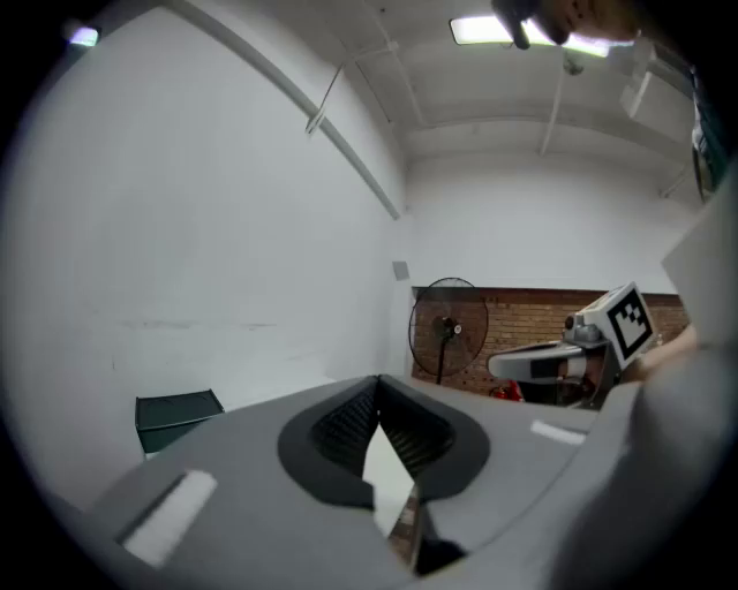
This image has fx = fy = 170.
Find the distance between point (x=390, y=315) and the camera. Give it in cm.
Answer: Its depth is about 171.5 cm.
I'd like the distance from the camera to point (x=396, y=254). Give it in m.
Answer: I'd estimate 1.791 m.
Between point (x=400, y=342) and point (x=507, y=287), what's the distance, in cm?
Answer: Around 115.0 cm.
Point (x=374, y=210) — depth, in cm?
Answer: 134.4 cm from the camera.
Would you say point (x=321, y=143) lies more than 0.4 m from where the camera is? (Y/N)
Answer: Y
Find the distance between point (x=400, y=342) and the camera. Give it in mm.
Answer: Depth: 1712 mm.
